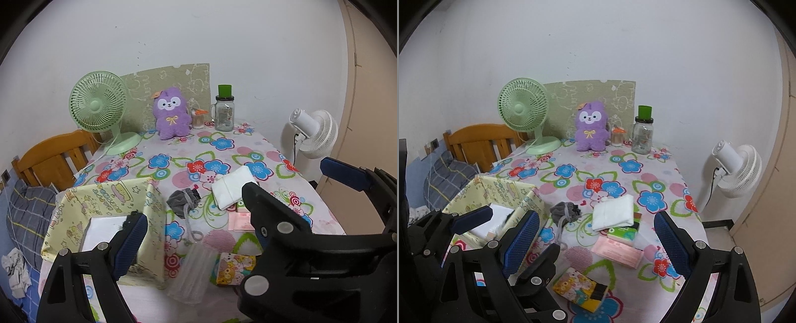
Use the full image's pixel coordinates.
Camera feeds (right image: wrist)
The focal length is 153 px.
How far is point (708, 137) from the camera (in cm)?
63.5
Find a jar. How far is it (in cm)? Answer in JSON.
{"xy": [643, 134], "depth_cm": 55.3}
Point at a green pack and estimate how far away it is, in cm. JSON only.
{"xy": [622, 233], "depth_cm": 26.9}
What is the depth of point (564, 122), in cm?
72.5
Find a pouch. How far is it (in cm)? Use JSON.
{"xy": [565, 211], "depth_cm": 30.9}
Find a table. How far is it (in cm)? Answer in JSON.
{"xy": [660, 159], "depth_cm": 55.8}
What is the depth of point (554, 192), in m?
0.412
